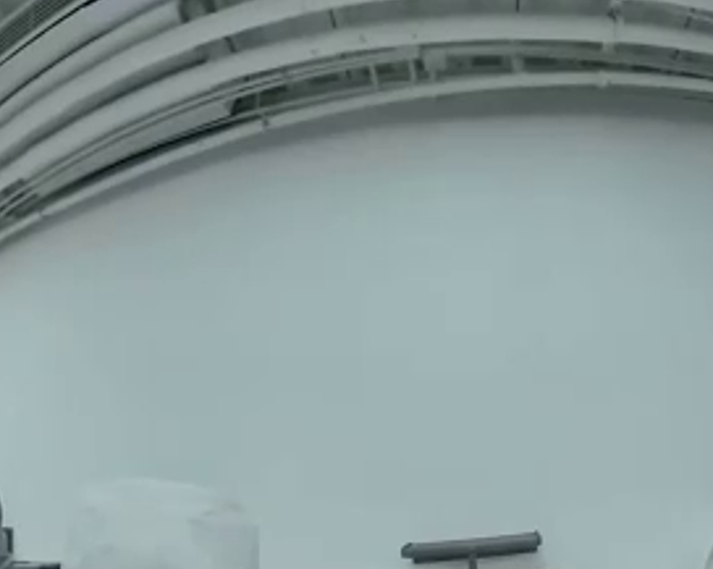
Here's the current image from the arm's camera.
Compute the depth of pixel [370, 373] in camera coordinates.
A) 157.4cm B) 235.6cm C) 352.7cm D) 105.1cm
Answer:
D) 105.1cm
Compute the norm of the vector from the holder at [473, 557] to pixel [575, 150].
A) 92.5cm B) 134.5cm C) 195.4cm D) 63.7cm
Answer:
B) 134.5cm
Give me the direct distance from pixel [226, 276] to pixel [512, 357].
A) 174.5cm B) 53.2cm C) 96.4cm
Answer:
C) 96.4cm
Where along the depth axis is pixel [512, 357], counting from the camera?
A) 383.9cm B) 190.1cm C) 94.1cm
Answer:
C) 94.1cm
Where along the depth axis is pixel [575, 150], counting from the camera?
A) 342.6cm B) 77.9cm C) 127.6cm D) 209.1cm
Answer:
C) 127.6cm
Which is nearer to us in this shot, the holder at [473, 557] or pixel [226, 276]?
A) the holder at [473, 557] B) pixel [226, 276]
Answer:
A) the holder at [473, 557]
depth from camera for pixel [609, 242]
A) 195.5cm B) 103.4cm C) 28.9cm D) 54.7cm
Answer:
B) 103.4cm
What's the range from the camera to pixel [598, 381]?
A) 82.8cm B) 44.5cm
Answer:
A) 82.8cm
